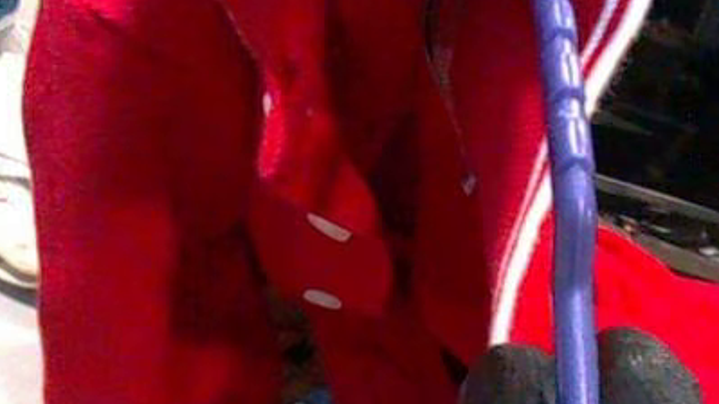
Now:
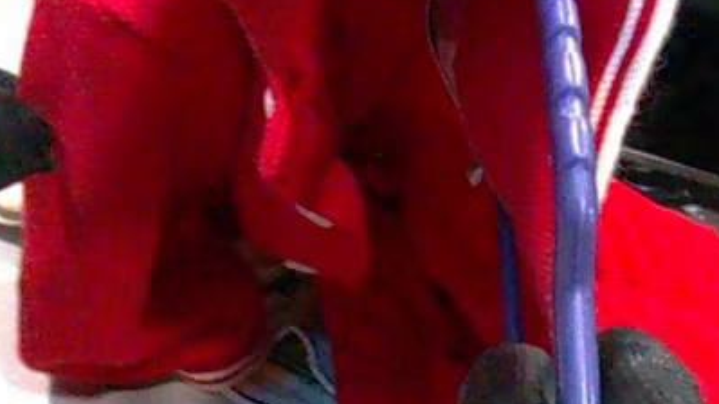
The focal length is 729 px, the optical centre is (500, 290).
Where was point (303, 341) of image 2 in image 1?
out of view
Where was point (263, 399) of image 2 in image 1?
out of view
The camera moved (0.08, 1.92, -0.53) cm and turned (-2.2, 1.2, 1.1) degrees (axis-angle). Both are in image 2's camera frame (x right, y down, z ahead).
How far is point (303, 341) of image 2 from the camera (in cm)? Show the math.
In image 1: out of view, so can't triangulate
Depth by eye ≈ 28.4 cm
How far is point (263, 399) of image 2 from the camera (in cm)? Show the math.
In image 1: out of view, so can't triangulate
Depth by eye ≈ 26.1 cm
